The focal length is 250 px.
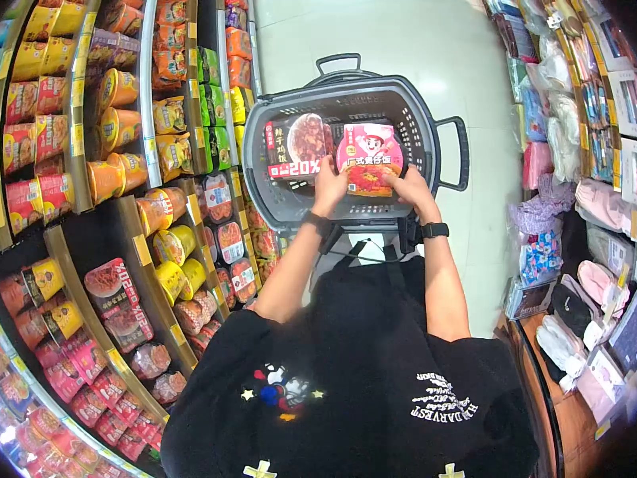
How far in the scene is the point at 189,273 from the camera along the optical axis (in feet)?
2.62

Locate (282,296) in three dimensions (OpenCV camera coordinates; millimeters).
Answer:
(-59, 95, 395)

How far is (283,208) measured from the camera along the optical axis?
2.387 ft

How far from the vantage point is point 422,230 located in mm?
419

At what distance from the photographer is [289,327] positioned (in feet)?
1.07

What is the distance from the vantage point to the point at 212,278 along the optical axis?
920 millimetres

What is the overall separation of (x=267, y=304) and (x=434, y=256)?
0.966 ft

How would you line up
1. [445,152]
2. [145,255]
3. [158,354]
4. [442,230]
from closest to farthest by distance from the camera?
1. [442,230]
2. [445,152]
3. [145,255]
4. [158,354]

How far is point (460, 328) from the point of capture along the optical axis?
1.087 feet

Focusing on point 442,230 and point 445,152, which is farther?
point 445,152

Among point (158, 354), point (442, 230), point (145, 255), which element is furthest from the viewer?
point (158, 354)

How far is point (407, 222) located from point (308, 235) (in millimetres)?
186

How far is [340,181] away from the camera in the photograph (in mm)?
492

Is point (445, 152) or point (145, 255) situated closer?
point (445, 152)

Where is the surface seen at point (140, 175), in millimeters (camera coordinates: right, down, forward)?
(-528, -188, 569)

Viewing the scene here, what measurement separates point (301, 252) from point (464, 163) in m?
0.42

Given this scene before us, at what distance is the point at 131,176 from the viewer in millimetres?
530

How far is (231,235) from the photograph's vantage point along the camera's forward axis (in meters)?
1.10

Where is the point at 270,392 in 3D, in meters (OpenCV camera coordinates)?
(-0.050, 0.167, 0.223)

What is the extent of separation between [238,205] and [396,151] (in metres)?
0.80

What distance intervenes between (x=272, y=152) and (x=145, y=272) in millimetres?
538

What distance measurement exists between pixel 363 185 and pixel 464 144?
0.891 ft

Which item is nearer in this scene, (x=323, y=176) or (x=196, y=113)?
(x=323, y=176)
